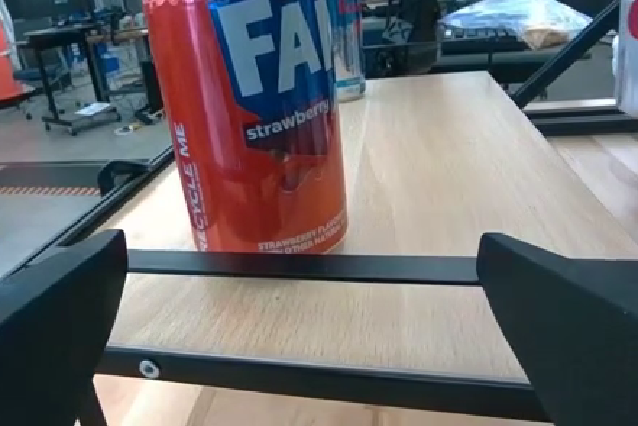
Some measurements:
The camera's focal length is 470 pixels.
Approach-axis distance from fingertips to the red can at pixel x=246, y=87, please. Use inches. 3.1 in
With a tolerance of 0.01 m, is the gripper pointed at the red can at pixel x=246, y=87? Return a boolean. False
